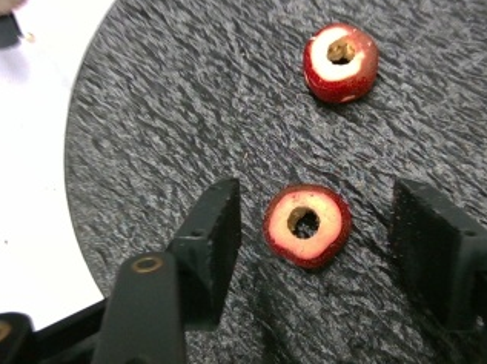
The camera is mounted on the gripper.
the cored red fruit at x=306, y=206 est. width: 2.8 centimetres.
